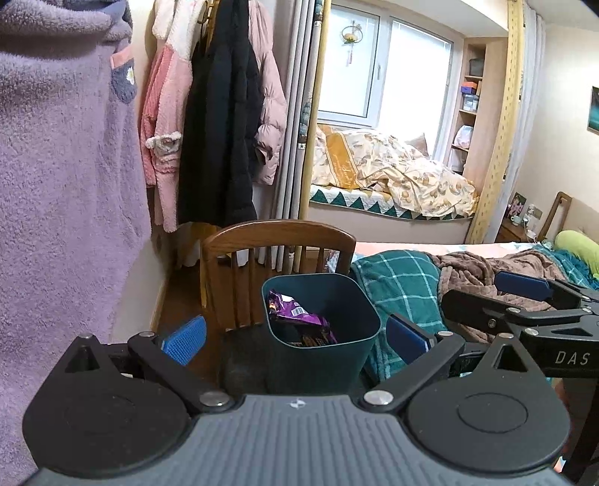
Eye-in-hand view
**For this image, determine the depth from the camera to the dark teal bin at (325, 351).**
Its depth is about 45.4 cm.

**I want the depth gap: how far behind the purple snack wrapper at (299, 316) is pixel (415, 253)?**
Pixel (415, 253) is farther by 45.3 cm.

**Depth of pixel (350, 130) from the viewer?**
200.7 cm, roughly.

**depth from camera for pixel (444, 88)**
The camera is 214.8 cm from pixel (444, 88).

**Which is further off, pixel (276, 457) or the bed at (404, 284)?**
Looks like the bed at (404, 284).

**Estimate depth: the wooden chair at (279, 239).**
79.2 cm from the camera.

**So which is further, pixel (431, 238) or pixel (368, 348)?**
Pixel (431, 238), by depth.

